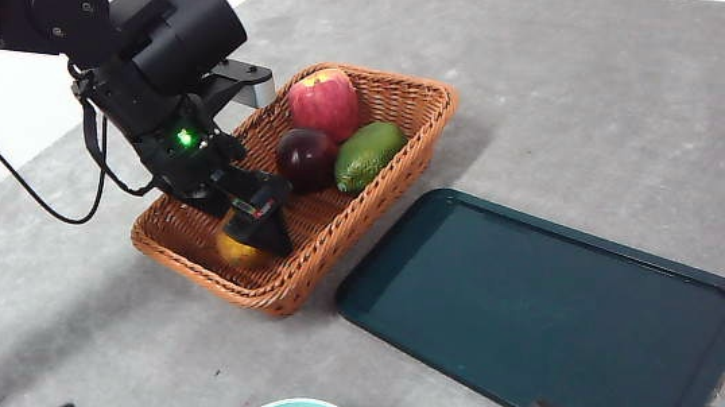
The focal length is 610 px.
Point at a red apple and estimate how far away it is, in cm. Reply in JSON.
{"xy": [324, 101], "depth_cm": 59.1}
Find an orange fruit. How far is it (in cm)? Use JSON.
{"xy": [237, 252], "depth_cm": 53.9}
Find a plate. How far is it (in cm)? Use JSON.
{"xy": [537, 305], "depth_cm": 45.8}
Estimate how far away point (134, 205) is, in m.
0.69
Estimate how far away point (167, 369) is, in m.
0.52
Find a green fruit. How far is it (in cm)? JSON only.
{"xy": [368, 155], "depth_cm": 54.2}
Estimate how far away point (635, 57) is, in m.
0.62
